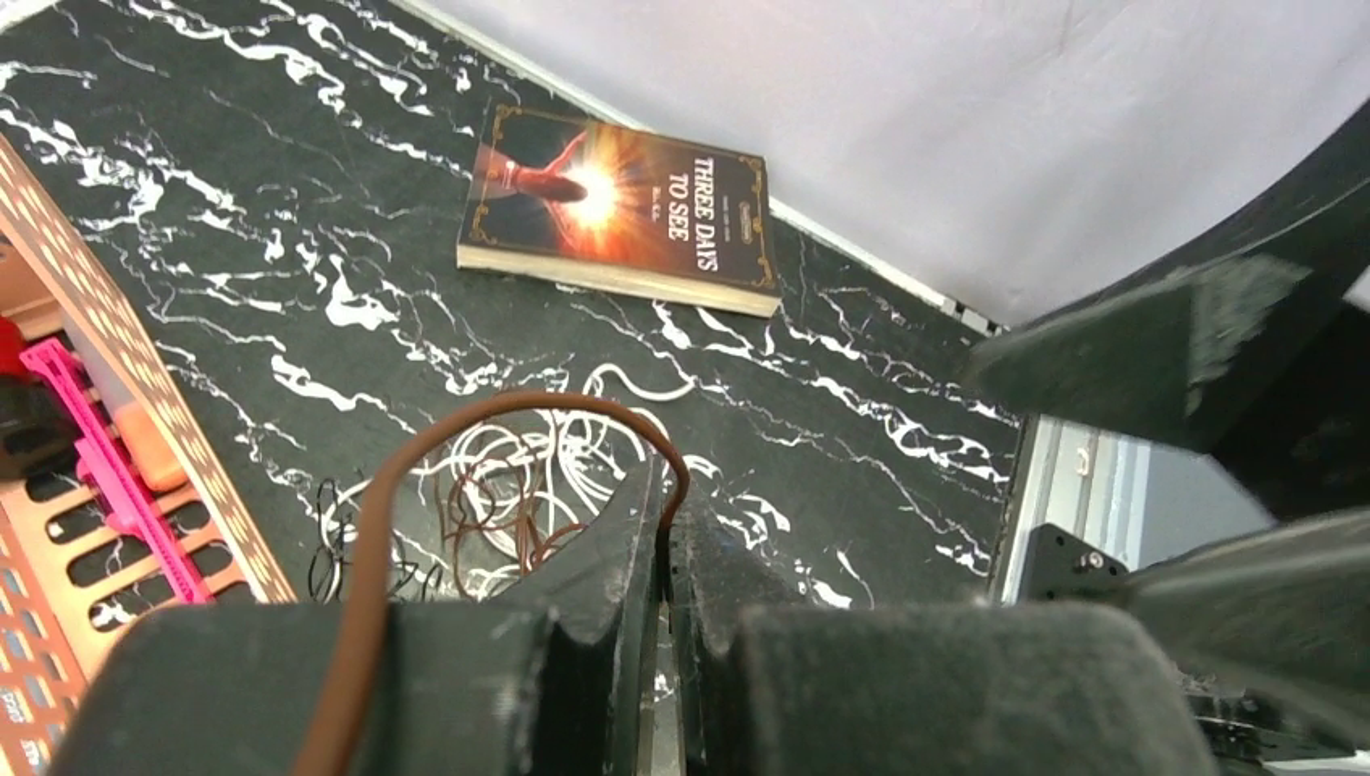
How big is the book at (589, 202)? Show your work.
Actual size ≈ 20.6 cm
Edge pixels: (472, 184), (770, 232)
Size in pixels = √((770 − 472)² + (232 − 184)²) = 302 px
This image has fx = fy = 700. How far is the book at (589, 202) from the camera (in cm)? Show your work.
Distance from the camera = focal length × actual size / size in pixels = 700 × 20.6 / 302 = 47.7 cm
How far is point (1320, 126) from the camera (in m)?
0.38
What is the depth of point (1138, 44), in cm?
38.3
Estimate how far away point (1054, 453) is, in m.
0.49
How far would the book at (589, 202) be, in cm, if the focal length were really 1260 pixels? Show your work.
Distance from the camera = focal length × actual size / size in pixels = 1260 × 20.6 / 302 = 85.9 cm
